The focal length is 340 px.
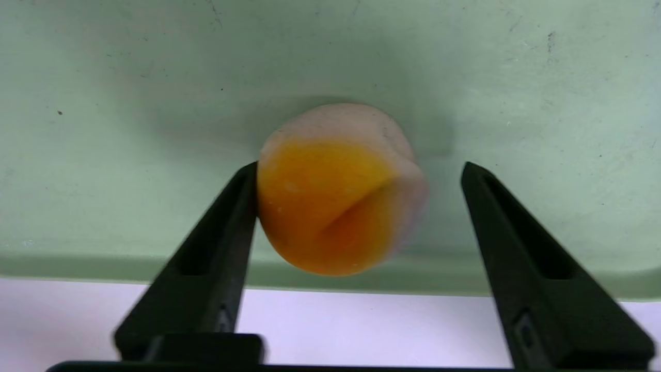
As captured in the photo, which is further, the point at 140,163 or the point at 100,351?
the point at 100,351

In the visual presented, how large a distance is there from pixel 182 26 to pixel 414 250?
0.441ft

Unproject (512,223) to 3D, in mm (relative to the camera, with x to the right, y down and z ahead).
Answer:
(51, 10, 94)

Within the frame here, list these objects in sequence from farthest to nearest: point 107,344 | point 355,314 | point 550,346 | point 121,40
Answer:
point 107,344 > point 355,314 > point 121,40 > point 550,346

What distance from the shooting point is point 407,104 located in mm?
124

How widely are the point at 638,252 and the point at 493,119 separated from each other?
105 mm

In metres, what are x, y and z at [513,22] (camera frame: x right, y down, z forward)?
(0.058, -0.053, 0.107)

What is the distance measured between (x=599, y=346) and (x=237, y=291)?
7.9cm

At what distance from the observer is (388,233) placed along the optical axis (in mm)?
106

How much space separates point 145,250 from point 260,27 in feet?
0.424

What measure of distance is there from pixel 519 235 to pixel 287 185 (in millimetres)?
66

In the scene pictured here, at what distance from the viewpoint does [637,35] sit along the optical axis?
10.7 cm

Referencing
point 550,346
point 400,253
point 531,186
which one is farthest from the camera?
point 400,253

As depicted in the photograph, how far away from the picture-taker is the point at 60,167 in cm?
14.9

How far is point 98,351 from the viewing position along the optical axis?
0.237 m

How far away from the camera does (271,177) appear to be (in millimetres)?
98

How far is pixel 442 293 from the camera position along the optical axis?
0.164 metres

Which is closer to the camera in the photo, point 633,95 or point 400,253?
point 633,95

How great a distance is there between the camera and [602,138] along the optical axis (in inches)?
4.99

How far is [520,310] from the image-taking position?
0.257 feet

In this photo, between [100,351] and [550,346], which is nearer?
[550,346]

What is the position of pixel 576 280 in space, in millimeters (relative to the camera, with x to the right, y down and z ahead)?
(53, 20, 73)

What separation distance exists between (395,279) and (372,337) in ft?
0.202
